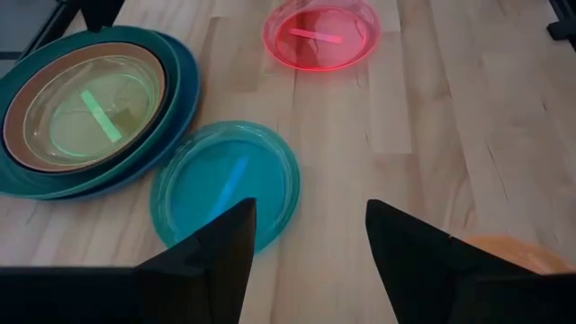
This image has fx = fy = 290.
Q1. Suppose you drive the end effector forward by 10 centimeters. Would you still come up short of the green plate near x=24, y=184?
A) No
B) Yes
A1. B

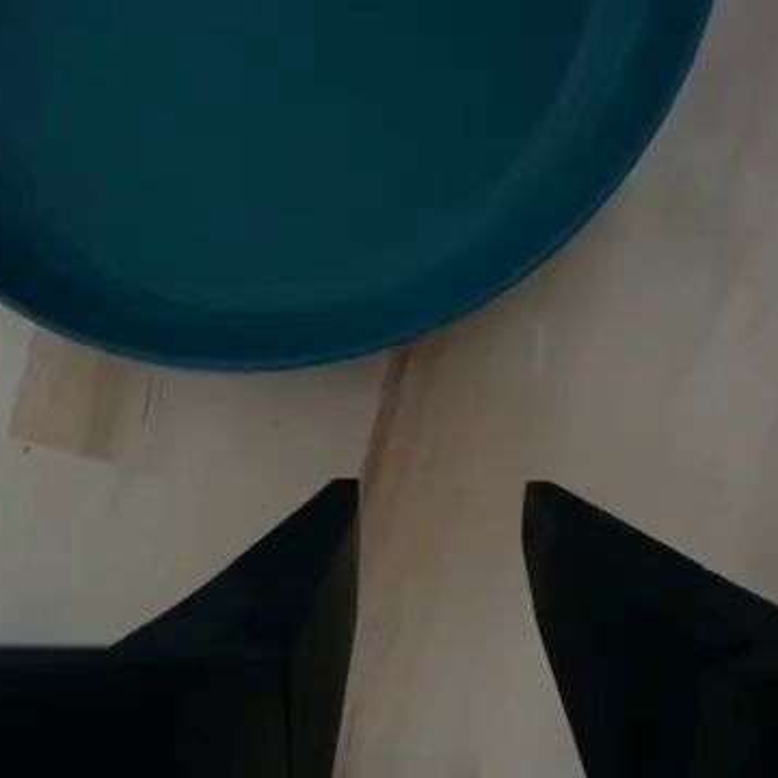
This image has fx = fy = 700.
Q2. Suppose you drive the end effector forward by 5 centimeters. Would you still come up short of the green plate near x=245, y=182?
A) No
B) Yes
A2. B

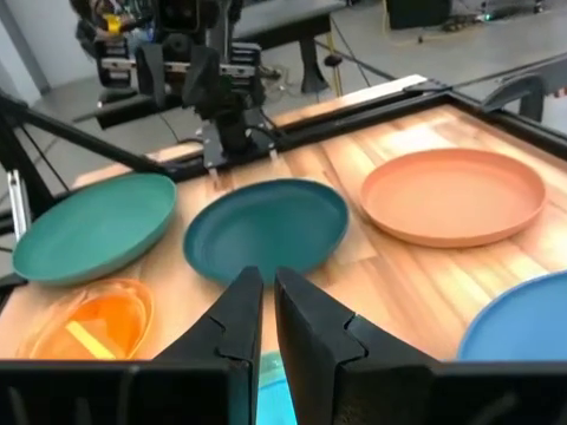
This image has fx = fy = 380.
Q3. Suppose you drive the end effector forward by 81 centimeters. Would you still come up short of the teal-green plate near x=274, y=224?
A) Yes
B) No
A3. B

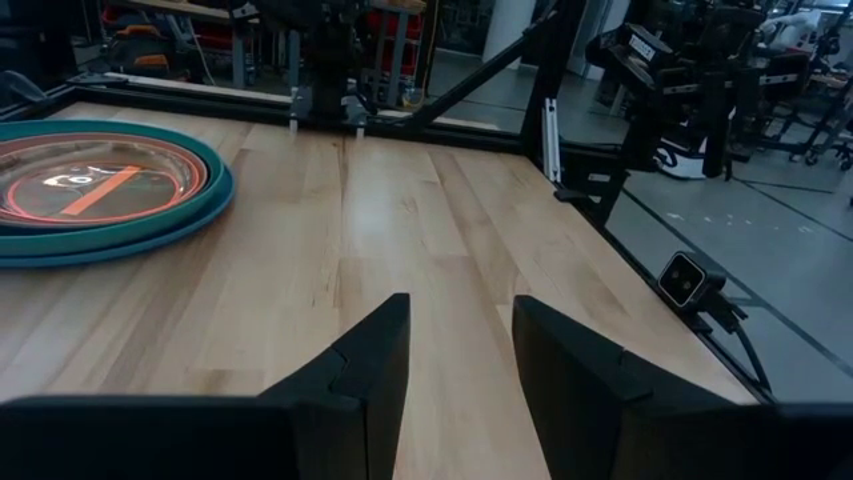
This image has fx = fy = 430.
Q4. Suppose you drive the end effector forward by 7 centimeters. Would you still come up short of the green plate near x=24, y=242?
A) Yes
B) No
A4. A

